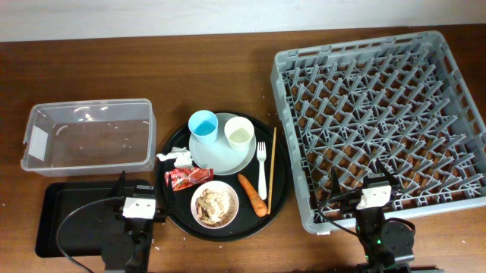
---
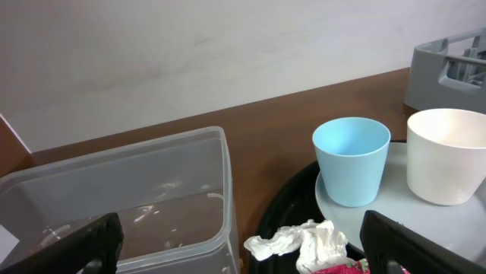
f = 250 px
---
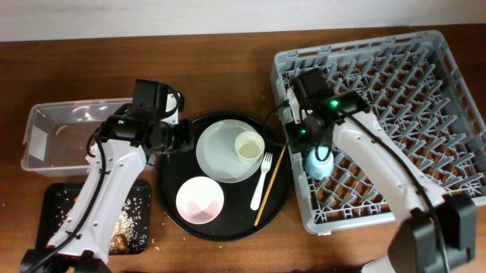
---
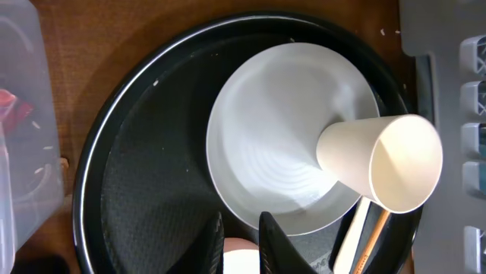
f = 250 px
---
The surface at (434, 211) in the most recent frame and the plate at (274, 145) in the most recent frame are 21.0 cm apart.
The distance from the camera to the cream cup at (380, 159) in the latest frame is 24.0 cm.
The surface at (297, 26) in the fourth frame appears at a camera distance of 23.4 cm.
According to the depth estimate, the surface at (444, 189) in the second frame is 24.8 cm from the camera.
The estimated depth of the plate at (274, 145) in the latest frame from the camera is 24.9 cm.
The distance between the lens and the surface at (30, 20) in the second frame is 49.7 cm.
